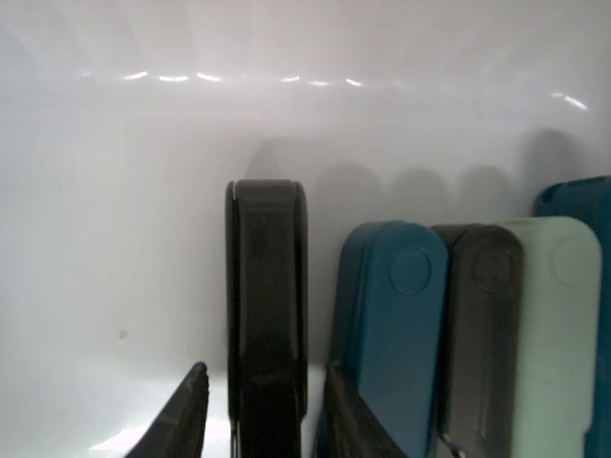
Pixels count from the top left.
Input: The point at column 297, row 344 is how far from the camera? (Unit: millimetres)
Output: Around 79 mm.
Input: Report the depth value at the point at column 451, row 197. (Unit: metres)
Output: Somewhere near 0.126 m.
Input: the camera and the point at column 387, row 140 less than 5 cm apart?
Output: no
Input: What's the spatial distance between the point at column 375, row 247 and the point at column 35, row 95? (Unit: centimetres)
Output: Around 13.4 cm.
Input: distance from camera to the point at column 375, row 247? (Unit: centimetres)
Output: Around 9.1 cm.
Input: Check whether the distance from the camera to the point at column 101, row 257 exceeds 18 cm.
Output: no
